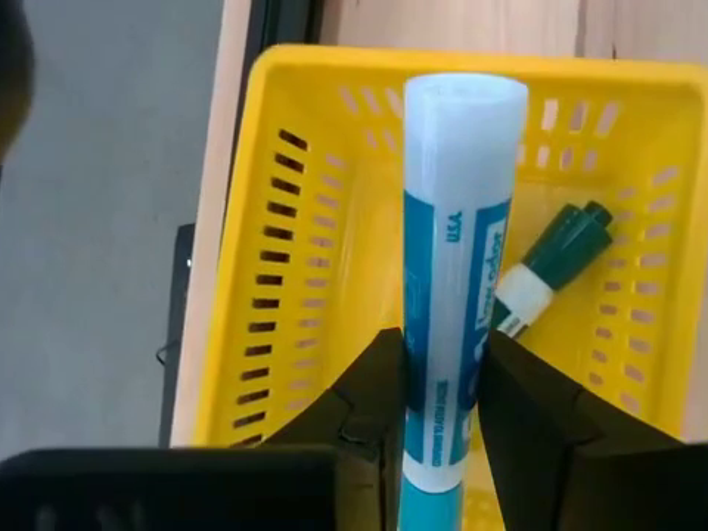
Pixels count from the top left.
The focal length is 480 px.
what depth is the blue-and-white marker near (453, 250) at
about 7.6 centimetres
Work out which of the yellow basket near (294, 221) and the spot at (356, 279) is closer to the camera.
the yellow basket near (294, 221)
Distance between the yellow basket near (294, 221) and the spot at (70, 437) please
about 148.6 centimetres
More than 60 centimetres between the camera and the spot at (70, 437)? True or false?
true
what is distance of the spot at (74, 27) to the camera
about 140.8 centimetres
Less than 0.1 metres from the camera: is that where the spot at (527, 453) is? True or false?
true
